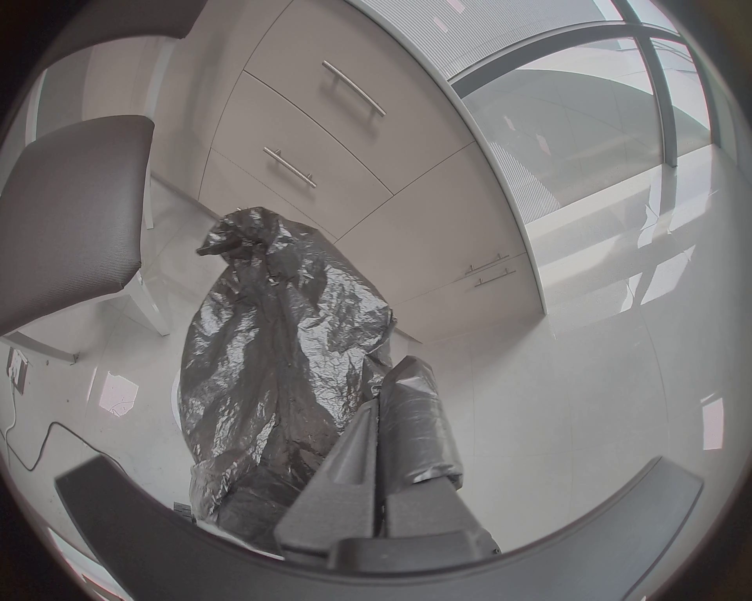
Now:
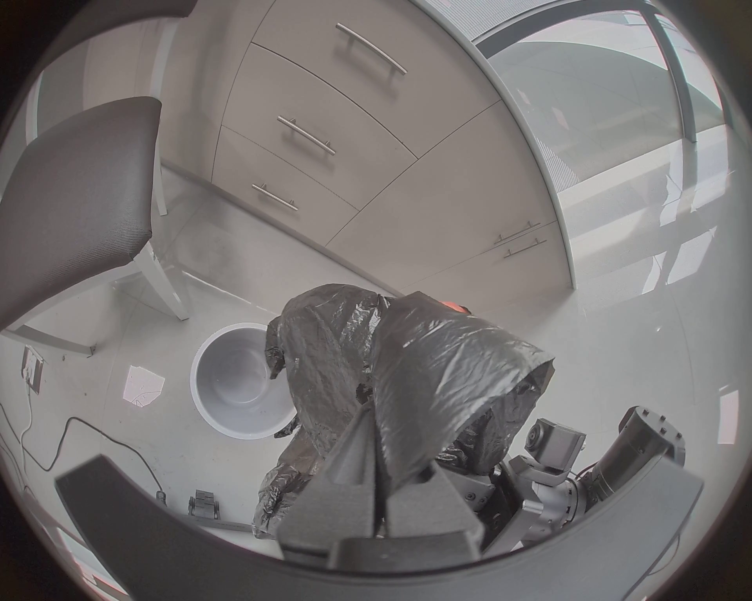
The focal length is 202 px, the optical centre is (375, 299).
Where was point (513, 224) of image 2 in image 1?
[483, 255]
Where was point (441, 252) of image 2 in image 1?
[414, 280]
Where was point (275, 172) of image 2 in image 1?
[259, 198]
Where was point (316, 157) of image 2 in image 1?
[299, 187]
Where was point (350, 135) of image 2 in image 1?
[331, 170]
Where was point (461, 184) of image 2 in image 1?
[433, 219]
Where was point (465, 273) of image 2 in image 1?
[438, 299]
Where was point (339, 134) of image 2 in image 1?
[321, 168]
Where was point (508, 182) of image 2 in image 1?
[478, 218]
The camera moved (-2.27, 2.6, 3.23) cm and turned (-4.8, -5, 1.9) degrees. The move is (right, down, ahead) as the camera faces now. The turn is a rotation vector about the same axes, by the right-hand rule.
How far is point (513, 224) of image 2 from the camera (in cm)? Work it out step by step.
Same point in image 1: (483, 255)
Lens distortion: too large to triangulate
Estimated depth: about 48.7 cm
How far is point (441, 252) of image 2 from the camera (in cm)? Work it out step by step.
Same point in image 1: (414, 280)
Lens distortion: small
Without the rotation = (414, 280) rotated by (4.8, 5, -1.9) degrees = (432, 261)
Shift in x = 432 - 441 = -9 px, too small to triangulate
Estimated depth: about 65.1 cm
